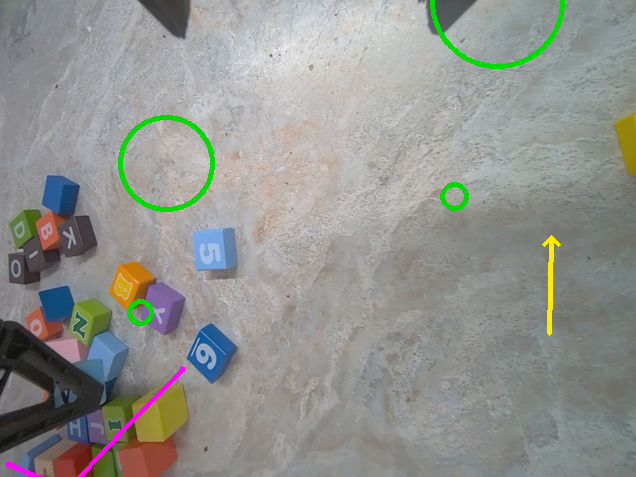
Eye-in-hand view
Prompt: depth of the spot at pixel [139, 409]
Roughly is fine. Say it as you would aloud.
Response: Twenty-seven centimetres

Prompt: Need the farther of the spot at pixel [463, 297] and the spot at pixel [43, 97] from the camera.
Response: The spot at pixel [43, 97]

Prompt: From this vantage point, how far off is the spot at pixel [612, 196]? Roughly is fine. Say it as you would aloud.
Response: Eighteen centimetres

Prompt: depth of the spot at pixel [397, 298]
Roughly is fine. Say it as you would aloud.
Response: Twenty-two centimetres

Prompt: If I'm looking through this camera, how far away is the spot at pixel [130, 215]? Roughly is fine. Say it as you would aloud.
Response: Thirty centimetres

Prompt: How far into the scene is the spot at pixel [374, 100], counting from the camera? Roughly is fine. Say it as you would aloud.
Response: Twenty-one centimetres

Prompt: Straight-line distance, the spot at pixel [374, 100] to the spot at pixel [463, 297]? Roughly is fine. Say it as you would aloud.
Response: Thirteen centimetres

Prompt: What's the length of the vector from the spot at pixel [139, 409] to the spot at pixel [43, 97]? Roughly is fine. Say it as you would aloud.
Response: Thirty-two centimetres

